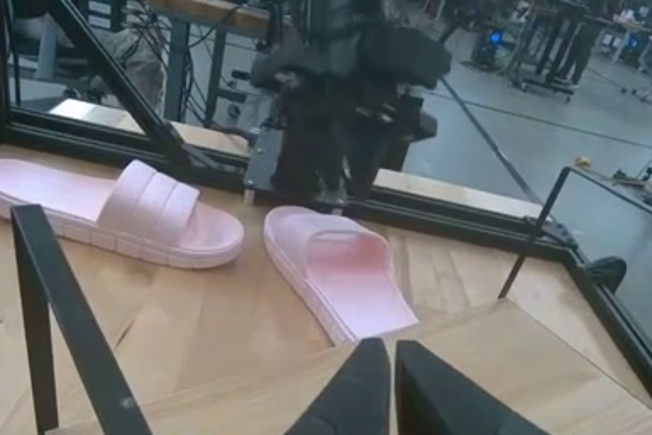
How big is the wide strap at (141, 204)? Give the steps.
Physical size ≈ 6.9 cm
Edge pixels: (114, 191), (187, 226)
Size in pixels = √((187 - 114)² + (226 - 191)²) = 81 px
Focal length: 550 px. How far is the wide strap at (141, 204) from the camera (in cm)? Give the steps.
Distance = focal length · physical size / size in pixels = 550 · 6.9 / 81 = 46.9 cm
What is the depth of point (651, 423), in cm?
40.0
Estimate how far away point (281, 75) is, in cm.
46.4
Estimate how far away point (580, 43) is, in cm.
443.1
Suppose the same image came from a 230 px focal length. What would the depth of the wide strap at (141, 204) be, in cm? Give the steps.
Distance = focal length · physical size / size in pixels = 230 · 6.9 / 81 = 19.6 cm
